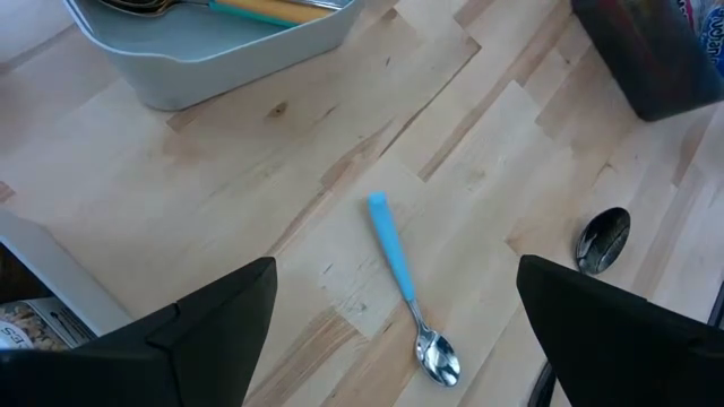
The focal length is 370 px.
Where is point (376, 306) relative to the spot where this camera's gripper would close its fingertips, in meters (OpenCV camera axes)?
(-0.002, 0.058, 0.172)

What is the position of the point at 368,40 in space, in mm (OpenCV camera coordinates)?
(3, -150, 328)

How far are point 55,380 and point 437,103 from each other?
332mm

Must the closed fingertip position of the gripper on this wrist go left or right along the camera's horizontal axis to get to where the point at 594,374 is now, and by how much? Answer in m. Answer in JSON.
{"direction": "right", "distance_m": 0.038}

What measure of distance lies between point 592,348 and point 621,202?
1.216 feet

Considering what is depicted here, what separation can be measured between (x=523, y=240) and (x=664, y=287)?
0.17m

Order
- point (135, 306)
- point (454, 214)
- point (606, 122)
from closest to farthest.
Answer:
point (135, 306) < point (454, 214) < point (606, 122)

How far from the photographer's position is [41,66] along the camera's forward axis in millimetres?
249

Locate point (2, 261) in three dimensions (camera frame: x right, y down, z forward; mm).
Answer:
(-182, 28, 182)

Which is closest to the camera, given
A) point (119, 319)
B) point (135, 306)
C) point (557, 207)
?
point (119, 319)

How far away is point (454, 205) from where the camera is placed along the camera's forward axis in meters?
0.32

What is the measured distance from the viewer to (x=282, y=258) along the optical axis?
26.9 cm

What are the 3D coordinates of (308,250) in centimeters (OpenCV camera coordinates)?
(-4.3, 3.3, 27.6)

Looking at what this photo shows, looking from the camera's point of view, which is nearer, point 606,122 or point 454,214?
point 454,214

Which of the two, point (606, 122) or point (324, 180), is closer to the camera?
point (324, 180)

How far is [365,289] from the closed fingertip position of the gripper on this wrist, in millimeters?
178

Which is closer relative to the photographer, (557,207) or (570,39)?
(557,207)

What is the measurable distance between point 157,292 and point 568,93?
42.1cm

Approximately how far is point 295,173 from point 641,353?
249 millimetres

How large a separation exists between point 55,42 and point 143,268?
172mm

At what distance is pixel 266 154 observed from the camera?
281 millimetres

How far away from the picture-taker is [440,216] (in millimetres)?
313

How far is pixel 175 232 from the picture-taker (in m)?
0.25

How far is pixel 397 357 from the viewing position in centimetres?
27.8

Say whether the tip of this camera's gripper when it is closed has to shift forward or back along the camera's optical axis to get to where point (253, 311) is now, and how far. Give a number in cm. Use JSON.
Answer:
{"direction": "back", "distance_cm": 1.9}

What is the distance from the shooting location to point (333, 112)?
304 millimetres

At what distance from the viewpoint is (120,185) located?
0.814 ft
